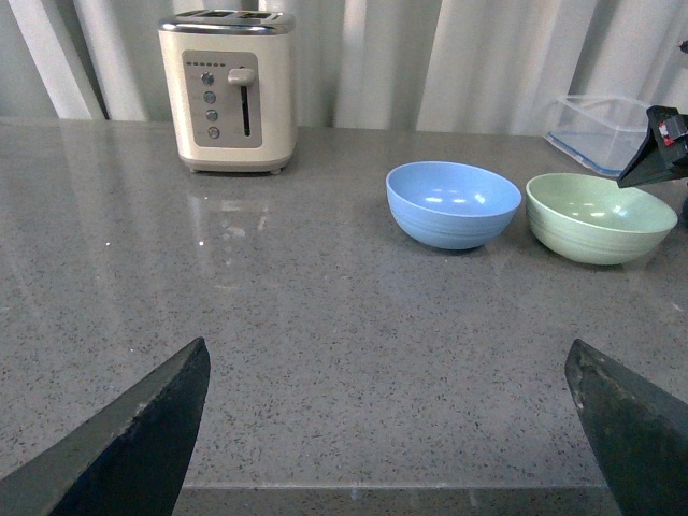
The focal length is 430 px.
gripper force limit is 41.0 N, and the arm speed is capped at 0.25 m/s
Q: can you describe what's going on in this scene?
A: a speckled grey countertop has a few kitchen items along its back half, including a cream appliance, two bowls and a clear plastic container. pale curtains hang behind it, and dark gripper fingers show at the bottom corners. another dark, pointed thing pokes in from the right edge.
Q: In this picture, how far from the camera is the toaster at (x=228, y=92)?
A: 49.4 cm
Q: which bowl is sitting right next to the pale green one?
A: the light blue bowl
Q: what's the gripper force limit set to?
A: 41.0 N
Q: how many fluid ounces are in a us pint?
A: 16 fluid ounces
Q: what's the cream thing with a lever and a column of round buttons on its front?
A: it's a toaster.
